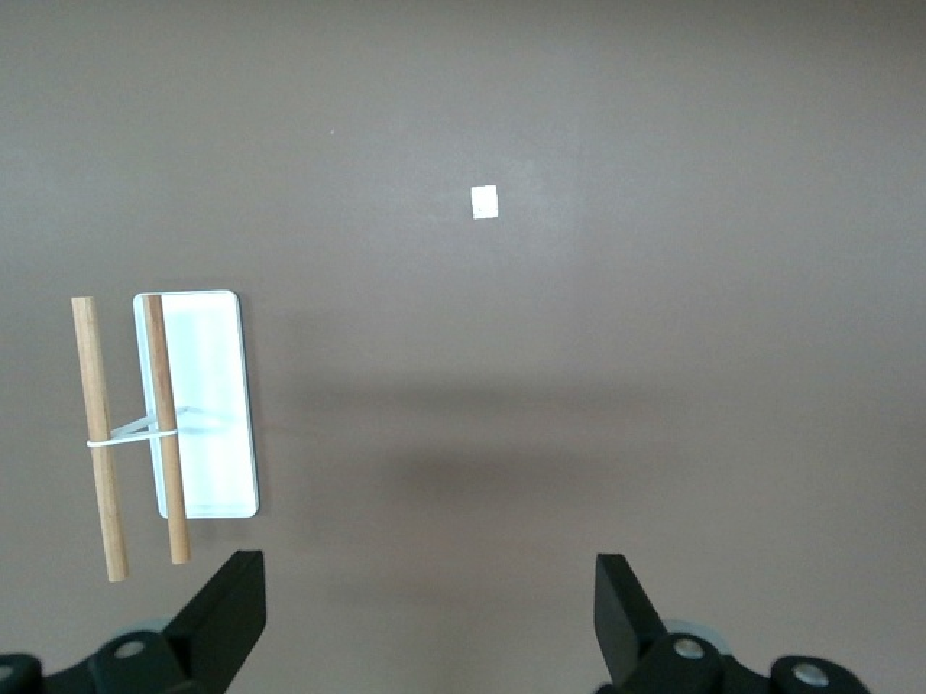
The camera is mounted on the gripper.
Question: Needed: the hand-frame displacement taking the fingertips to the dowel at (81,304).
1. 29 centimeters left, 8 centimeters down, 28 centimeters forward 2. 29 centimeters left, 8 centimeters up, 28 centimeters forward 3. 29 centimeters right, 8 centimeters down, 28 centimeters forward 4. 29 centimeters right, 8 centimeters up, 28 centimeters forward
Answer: 2.

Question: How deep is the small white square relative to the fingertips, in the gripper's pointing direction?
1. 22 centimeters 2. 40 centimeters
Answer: 2.

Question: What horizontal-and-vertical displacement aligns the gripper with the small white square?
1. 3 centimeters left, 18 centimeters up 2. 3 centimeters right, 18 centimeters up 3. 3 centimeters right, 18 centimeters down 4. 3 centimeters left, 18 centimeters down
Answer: 2.

